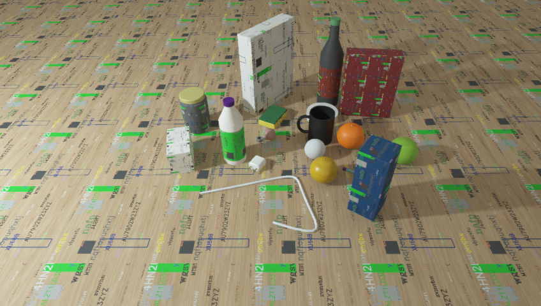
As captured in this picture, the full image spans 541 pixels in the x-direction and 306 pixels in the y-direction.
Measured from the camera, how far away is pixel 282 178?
98.6 cm

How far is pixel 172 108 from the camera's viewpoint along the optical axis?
4.120ft

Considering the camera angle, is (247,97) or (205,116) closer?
(205,116)

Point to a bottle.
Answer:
(232, 133)

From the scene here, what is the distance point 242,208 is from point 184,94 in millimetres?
417

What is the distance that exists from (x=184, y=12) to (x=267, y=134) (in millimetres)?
1218

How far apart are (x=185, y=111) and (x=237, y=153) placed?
0.737 feet

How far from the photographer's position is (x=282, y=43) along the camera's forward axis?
3.791ft

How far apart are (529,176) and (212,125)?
949 millimetres

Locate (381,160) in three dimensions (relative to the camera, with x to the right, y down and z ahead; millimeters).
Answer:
(236, 17, 747)

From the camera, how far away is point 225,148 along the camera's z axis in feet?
3.28

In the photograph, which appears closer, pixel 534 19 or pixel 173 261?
pixel 173 261

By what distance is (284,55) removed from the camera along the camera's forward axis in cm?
119.0

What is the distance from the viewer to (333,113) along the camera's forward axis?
1.05 metres

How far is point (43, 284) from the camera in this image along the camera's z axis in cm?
76.6

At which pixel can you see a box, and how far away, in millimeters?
(370, 81), 1106 millimeters

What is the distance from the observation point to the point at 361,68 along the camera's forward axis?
42.53 inches

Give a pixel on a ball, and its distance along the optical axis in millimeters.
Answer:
(269, 134), 1088 millimeters

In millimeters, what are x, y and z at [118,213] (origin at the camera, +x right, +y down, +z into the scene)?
(-393, 156, 909)

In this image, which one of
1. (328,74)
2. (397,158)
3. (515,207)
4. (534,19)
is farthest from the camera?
(534,19)
